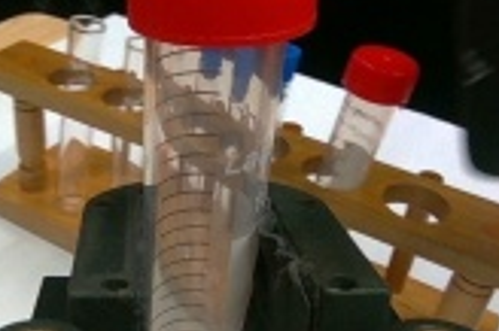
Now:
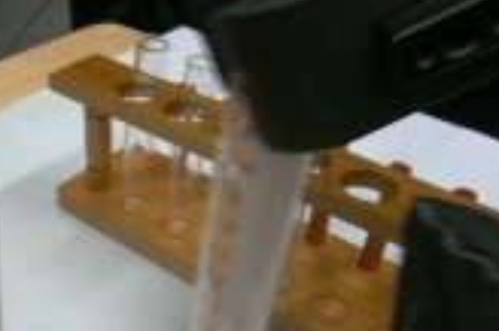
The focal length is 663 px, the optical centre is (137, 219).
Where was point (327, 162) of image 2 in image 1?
[284, 148]
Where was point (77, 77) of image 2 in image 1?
[4, 66]
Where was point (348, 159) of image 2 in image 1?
[304, 143]
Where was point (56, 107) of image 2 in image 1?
out of view
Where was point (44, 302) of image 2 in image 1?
out of view
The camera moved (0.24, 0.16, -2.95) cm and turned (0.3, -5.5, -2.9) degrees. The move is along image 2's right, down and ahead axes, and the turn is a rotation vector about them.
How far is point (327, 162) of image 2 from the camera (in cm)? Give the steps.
Match in image 1: (284, 148)
Lens distortion: small
Corrected for the turn = (284, 148) rotated by (-0.3, 5.5, 2.9) degrees = (356, 159)
Parallax in x = 356 - 327 = 29 px
Pixels from centre = 356 - 137 = 219 px
Depth = (focal length * move right - pixels from centre * move ahead) / parallax = (663 * 0.24 - 219 * (-2.95)) / 29 = (159.12 - (-646.05)) / 29 = 805.17 / 29 = 27.8 cm
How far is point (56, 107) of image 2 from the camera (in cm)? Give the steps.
Match in image 1: out of view, so can't triangulate
Estimated depth ~ 48.0 cm
